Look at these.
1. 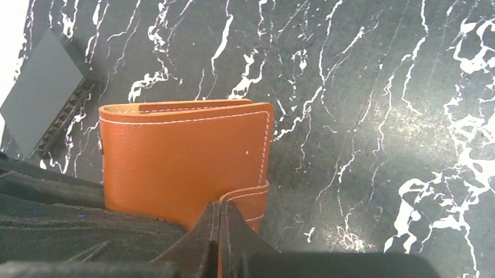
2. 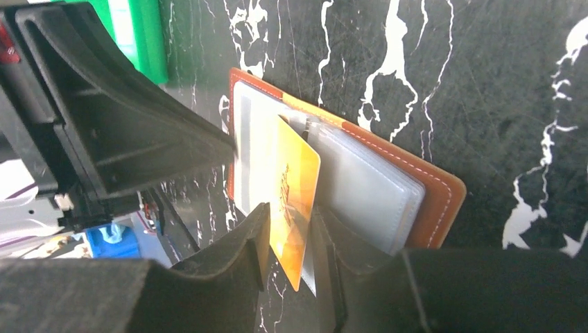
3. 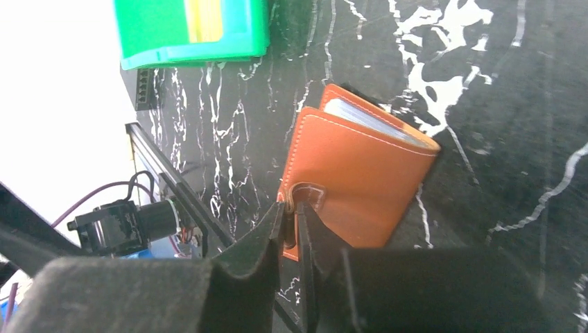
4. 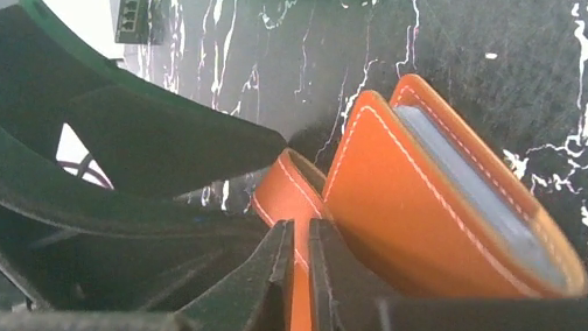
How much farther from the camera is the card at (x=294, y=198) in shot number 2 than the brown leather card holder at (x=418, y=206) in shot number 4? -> 1.3 inches
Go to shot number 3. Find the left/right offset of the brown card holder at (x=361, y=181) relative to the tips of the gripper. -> right 1.7 inches
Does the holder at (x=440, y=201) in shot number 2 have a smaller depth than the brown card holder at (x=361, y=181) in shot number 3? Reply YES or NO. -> YES
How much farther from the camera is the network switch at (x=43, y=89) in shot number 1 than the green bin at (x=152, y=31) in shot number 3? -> 5.0 inches
